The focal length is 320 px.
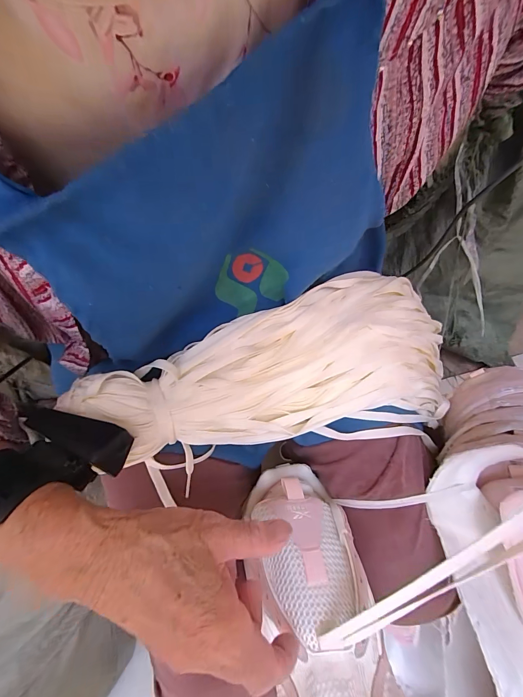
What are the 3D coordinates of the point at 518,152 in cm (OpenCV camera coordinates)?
(36.6, -27.9, 45.7)

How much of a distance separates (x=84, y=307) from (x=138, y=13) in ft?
0.458

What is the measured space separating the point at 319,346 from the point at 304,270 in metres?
0.066

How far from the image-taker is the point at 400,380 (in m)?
0.298

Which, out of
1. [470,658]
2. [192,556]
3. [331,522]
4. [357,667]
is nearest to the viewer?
[192,556]

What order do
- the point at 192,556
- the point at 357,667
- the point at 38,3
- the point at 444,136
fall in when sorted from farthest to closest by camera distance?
the point at 444,136, the point at 357,667, the point at 192,556, the point at 38,3

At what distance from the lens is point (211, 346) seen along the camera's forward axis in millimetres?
265

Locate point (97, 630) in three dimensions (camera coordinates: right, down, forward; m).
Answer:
(-0.214, 0.367, 0.419)

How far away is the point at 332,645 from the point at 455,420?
0.242m

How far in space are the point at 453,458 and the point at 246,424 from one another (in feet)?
0.580

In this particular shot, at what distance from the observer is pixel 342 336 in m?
0.281

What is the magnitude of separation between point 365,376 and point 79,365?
0.843 ft

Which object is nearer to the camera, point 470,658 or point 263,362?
point 263,362

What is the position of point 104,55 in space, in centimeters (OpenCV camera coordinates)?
(-6.4, -11.9, 13.0)

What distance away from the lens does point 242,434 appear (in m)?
0.274

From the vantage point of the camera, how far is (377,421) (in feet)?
0.987

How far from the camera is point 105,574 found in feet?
0.538

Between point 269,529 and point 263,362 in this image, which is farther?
point 263,362

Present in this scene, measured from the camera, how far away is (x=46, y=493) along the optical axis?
178 mm

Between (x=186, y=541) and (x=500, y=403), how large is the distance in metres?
0.308

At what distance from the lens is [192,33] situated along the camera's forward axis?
13.6cm

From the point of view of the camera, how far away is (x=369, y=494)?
0.280m
